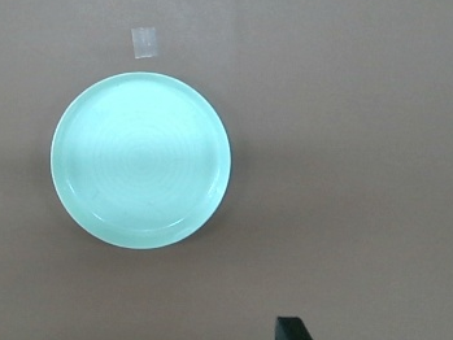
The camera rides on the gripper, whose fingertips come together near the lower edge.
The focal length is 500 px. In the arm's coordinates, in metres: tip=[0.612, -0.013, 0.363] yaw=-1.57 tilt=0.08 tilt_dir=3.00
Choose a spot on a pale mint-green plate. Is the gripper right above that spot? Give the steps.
Pale mint-green plate: at (142, 145)
Going straight down, the gripper lands at: (152, 141)
Offset right in the image ≈ -0.011 m
Offset up in the image ≈ -0.005 m
Image right, in the arm's axes = (cos(yaw), sin(yaw)) = (cos(-1.57), sin(-1.57)) = (0.001, -1.000)
Image up, in the arm's axes = (-sin(yaw), cos(yaw)) = (1.000, 0.001)
Move = offset right × image right + offset up × image up = -0.011 × (0.001, -1.000) + (-0.005) × (1.000, 0.001) = (-0.005, 0.011) m
Goal = tip + move = (0.612, -0.013) + (-0.005, 0.011) = (0.607, -0.002) m
Distance to move = √((-0.005)² + 0.011²) = 0.012 m
Lined up (within 0.02 m)? 0.012 < 0.02, so yes
